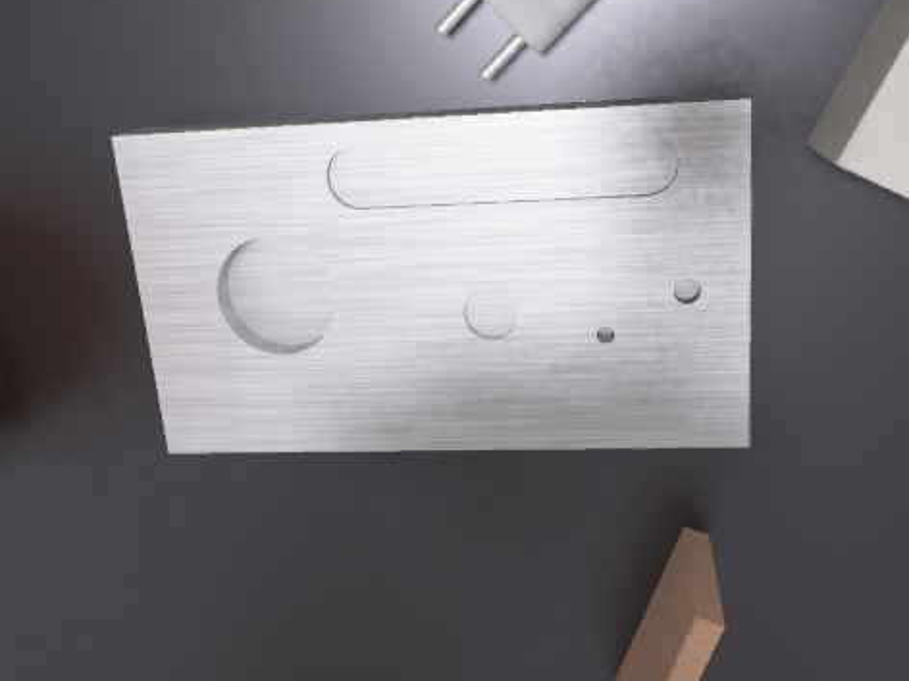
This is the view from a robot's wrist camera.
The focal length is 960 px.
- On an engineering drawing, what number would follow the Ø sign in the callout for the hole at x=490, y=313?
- 0.7 in
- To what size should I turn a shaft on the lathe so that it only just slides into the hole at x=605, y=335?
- 0.2 in
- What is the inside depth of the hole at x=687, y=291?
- 0.2 in
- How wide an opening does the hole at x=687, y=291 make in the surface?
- 0.3 in
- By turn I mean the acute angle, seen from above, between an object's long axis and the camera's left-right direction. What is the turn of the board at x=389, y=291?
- 5°
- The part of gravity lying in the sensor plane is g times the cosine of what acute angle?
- 69°
